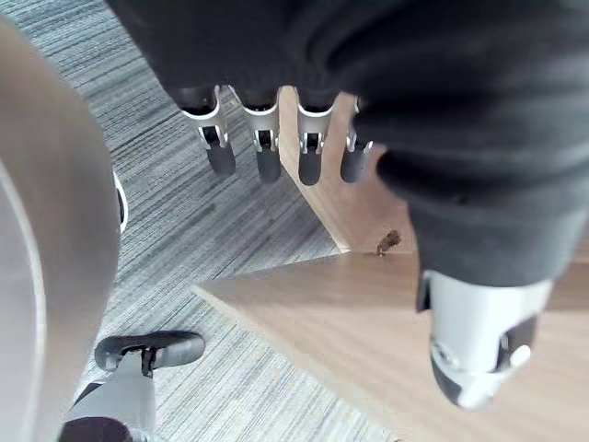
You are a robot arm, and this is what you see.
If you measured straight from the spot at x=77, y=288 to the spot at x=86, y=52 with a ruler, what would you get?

620 mm

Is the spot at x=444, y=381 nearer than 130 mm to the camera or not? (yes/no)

yes

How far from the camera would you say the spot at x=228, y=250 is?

636 mm

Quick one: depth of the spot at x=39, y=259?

85 mm

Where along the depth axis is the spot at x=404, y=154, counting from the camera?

53 mm

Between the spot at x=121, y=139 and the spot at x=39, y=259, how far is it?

552 mm

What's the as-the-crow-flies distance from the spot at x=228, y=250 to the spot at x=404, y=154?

616 mm

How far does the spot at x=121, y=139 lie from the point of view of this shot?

533 mm

